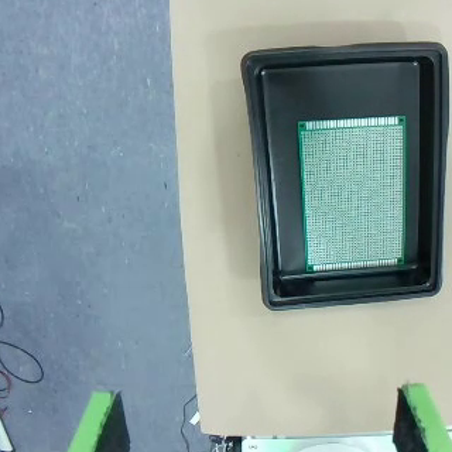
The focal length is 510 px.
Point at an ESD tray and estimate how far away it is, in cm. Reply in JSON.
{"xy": [345, 55], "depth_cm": 31.8}
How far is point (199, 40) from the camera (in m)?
0.338
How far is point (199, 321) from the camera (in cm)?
42.8
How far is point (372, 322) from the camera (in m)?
0.427
